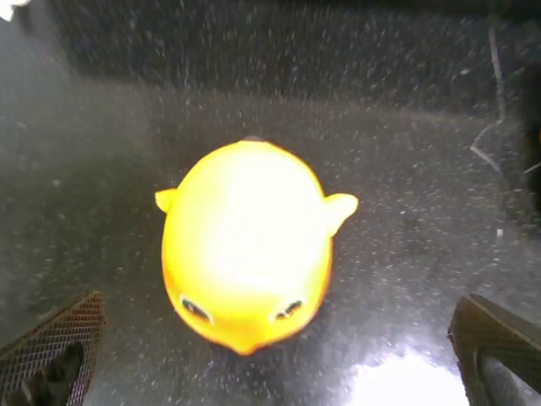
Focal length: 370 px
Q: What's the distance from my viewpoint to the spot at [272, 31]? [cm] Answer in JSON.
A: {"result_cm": 28.4}
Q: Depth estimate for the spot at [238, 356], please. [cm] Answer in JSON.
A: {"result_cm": 22.2}
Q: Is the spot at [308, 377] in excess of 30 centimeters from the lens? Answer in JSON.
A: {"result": false}
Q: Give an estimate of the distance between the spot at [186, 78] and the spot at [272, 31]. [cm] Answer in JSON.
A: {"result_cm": 7.7}
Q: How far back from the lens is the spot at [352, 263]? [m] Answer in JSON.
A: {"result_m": 0.238}
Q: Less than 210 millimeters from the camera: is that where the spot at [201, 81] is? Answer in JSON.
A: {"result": false}
